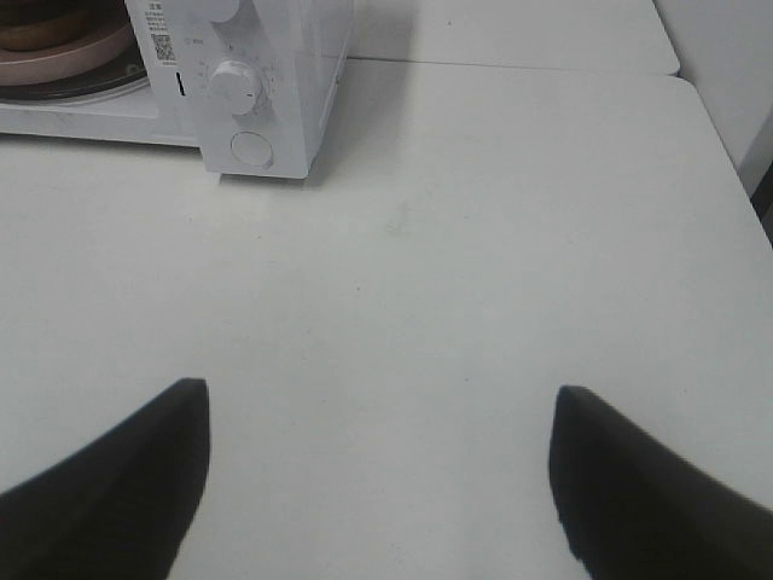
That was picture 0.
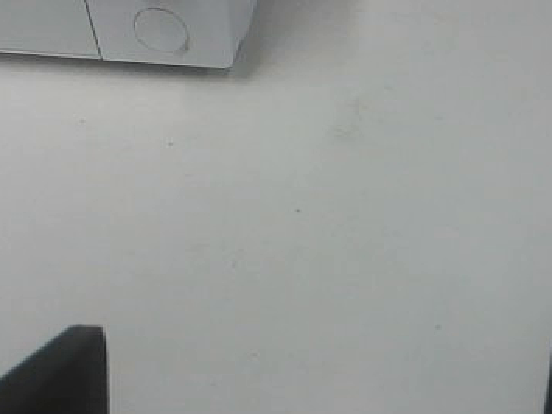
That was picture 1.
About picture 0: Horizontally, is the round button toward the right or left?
left
